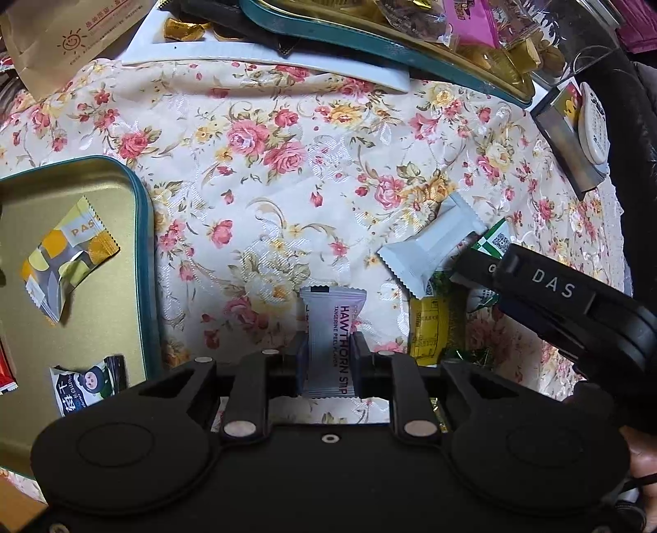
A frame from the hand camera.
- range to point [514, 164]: 24.0 cm
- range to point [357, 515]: 3.8 cm
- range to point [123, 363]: 15.1 cm
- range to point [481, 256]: 16.8 cm
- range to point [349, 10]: 15.7 cm
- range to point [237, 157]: 18.4 cm
